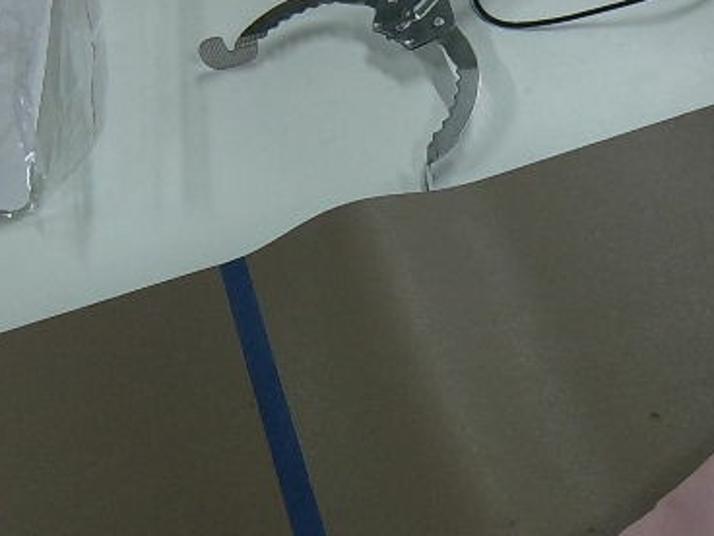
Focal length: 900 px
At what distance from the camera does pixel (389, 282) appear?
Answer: 336 mm
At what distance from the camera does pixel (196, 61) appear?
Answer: 574 mm
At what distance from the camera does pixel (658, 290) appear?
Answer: 320 mm
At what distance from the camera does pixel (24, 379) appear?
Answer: 337 mm
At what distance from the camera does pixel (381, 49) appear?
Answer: 559 mm
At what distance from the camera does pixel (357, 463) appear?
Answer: 300 mm
